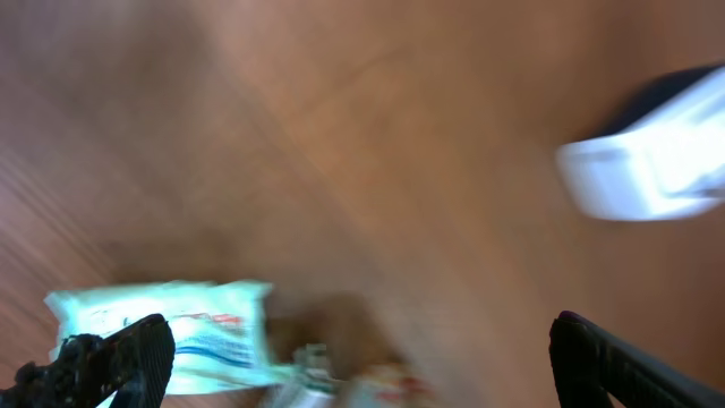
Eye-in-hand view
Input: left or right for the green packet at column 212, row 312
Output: Left
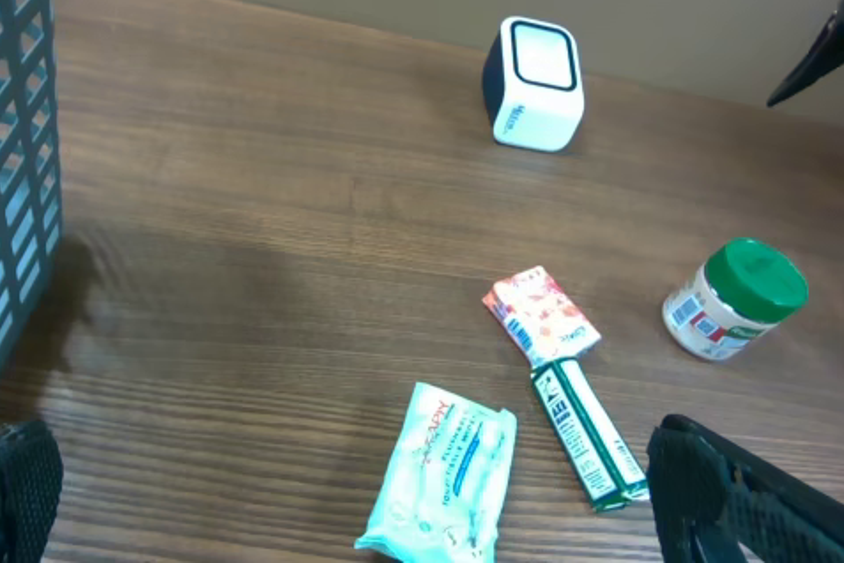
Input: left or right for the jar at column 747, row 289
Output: Right
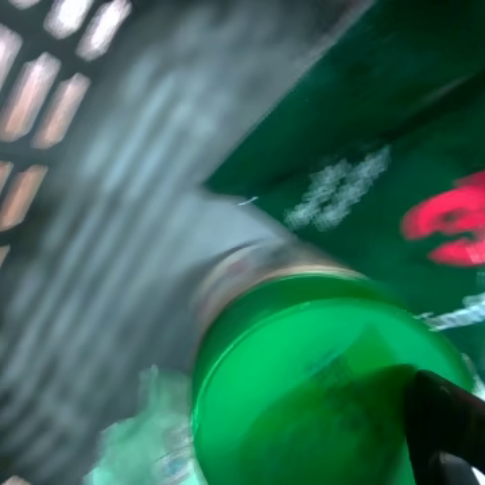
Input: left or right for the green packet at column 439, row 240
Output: Right
